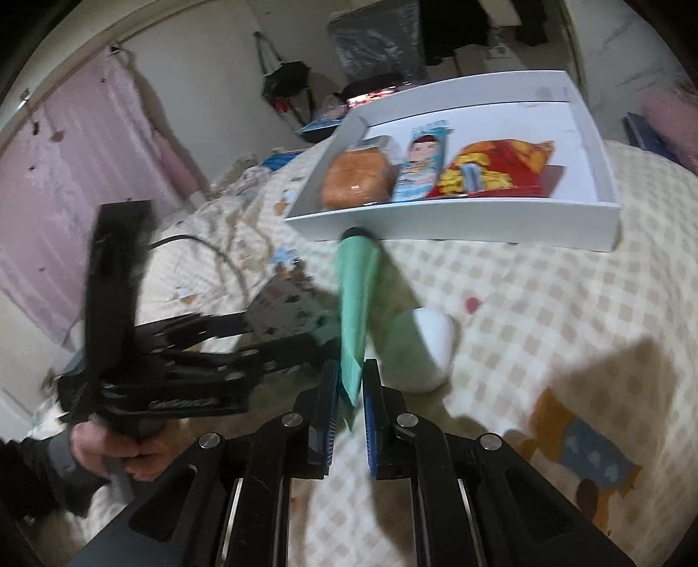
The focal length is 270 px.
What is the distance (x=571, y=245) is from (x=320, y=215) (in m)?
0.188

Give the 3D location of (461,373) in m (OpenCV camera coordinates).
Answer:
(0.054, 0.036, 0.122)

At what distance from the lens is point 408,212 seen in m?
0.173

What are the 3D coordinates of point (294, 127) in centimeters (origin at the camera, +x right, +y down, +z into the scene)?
(-34.6, -102.0, 133.6)

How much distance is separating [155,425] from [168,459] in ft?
0.094

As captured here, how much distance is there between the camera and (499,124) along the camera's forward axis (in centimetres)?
18.9

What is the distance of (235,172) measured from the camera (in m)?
1.296

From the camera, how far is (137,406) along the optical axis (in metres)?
0.093

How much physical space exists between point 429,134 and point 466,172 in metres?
0.112

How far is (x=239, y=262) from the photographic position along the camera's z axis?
406 mm

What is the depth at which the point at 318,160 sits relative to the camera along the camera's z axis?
0.267m

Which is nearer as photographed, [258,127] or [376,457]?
[376,457]

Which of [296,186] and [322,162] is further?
[296,186]

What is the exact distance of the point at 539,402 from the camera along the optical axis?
0.087m

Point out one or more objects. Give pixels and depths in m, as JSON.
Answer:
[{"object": "white box", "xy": [458, 223], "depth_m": 0.156}]

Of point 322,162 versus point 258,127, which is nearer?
point 322,162

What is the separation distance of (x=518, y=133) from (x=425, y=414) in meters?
0.240

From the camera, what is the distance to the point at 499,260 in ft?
0.464
